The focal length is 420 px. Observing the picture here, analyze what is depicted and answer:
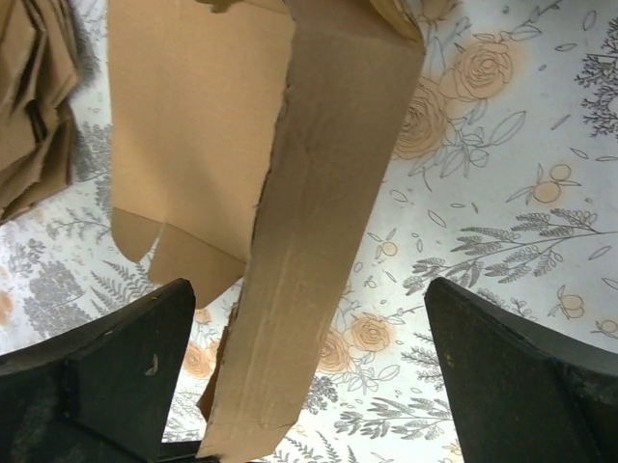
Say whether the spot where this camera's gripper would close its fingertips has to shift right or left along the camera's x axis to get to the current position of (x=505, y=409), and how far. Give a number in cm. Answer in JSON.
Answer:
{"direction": "right", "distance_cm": 4.2}

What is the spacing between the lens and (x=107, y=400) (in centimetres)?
8.7

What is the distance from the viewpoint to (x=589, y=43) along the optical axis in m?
0.18

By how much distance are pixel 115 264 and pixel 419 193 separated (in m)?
0.30

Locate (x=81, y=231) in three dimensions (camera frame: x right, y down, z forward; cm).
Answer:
(-22.0, 0.1, 40.4)

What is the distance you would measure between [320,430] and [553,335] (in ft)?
0.93

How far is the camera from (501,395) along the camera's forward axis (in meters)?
0.09

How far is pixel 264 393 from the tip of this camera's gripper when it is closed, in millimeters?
61

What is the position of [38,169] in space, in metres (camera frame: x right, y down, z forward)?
(-0.206, -0.047, 0.316)

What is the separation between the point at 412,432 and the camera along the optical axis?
0.951 feet

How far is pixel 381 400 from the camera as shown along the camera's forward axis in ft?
0.96

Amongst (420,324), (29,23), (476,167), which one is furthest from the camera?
(29,23)

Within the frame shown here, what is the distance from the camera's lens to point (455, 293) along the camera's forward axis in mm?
122

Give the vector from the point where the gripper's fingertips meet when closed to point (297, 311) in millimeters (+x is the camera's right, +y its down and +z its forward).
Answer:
(-5, 11, 11)

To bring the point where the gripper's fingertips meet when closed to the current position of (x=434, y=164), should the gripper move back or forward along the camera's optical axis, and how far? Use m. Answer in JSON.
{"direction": "forward", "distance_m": 0.075}

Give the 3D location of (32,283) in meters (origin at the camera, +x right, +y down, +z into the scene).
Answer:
(-0.325, 0.061, 0.488)

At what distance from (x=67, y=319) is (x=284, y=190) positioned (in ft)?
1.49

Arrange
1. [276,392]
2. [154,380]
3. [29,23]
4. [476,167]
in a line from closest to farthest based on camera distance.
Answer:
[154,380] < [276,392] < [476,167] < [29,23]

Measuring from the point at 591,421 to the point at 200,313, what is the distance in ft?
1.08

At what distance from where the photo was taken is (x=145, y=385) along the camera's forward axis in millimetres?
106

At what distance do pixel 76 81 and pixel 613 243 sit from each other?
1.151 ft

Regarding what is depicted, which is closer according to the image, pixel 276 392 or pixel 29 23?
pixel 276 392

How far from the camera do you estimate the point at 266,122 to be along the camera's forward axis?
0.26 meters

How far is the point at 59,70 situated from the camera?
307mm

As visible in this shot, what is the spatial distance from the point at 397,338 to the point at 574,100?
166 mm

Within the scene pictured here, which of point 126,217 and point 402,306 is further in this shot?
point 126,217

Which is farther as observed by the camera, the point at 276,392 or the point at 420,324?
the point at 420,324
